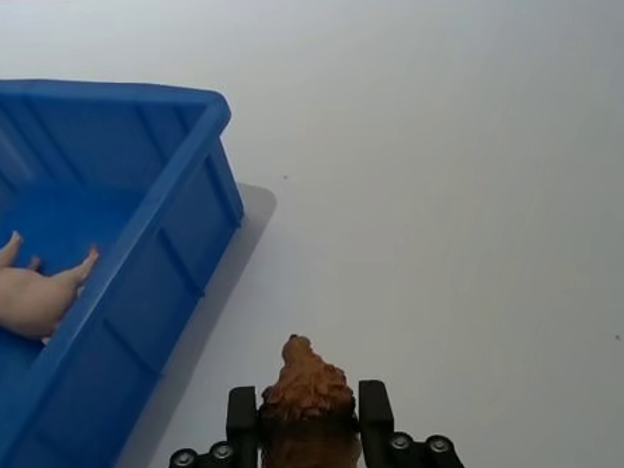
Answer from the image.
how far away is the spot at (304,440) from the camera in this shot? 6.0 inches
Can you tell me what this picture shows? A black gripper holds a brown textured figurine over a plain whitish surface, with a blue bin at the left that has a pale pinkish toy animal lying in it.
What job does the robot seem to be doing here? Probably putting toys in a bin
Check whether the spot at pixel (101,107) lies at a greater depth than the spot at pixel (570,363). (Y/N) Y
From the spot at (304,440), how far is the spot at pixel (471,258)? 5.7 inches
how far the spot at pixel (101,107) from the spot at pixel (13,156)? 3.8 inches
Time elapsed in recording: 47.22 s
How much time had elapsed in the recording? 47.22 s
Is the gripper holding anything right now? A brown, textured figurine
